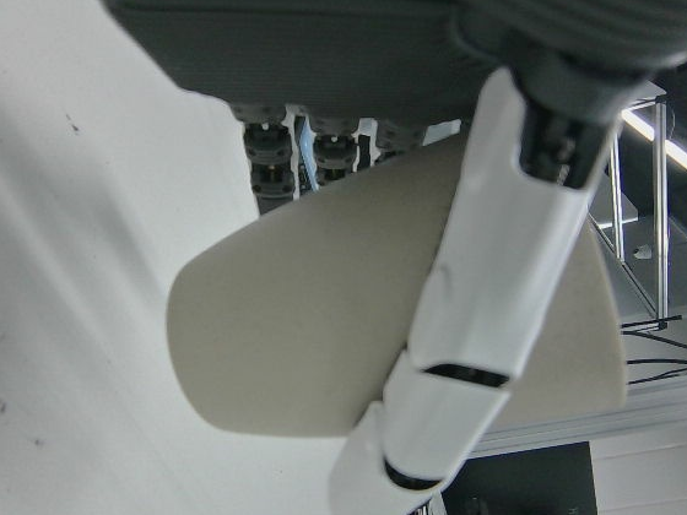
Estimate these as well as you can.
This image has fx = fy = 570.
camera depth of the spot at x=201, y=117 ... 433 millimeters
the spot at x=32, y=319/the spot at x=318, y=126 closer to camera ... the spot at x=318, y=126
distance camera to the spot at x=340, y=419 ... 121 millimeters
